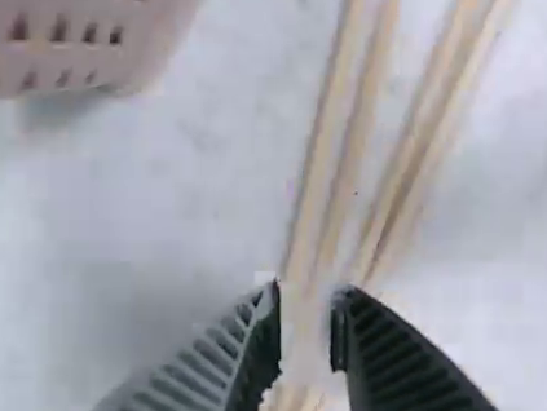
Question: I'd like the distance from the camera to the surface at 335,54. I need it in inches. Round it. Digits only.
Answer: 8

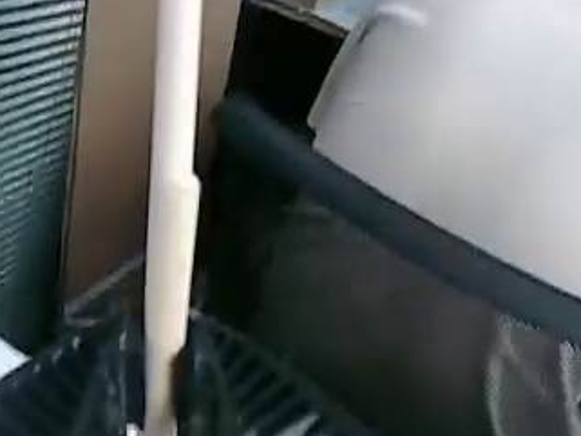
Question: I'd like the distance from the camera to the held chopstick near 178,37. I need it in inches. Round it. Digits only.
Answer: 5

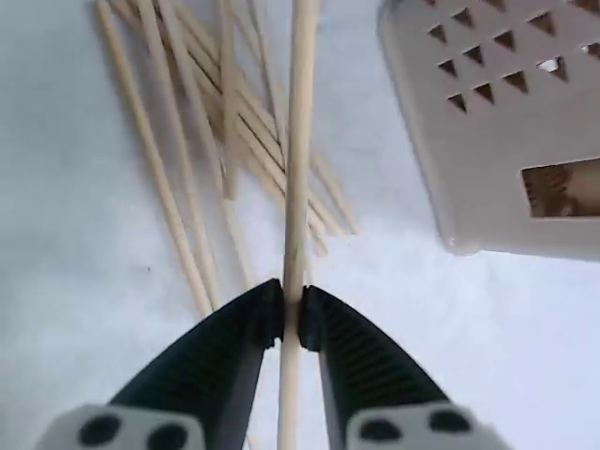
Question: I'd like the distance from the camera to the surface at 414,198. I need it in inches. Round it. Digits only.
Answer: 10

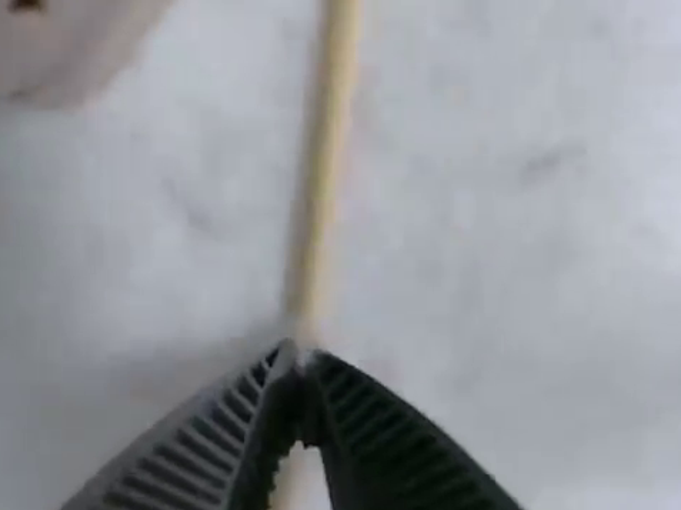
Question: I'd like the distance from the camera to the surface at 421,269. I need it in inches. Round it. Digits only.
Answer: 5

